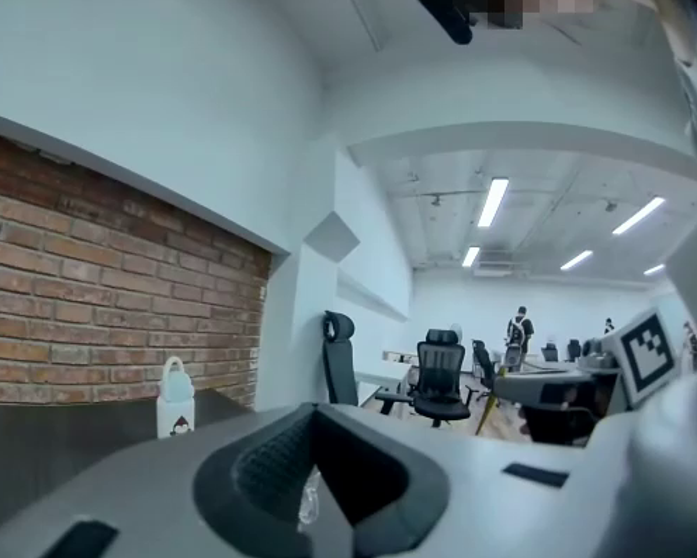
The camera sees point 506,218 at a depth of 140.3 inches.
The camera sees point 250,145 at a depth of 29.9 inches.
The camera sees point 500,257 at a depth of 189.7 inches.
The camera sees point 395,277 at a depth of 133.9 inches.
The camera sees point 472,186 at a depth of 111.7 inches.
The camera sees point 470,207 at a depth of 135.3 inches.
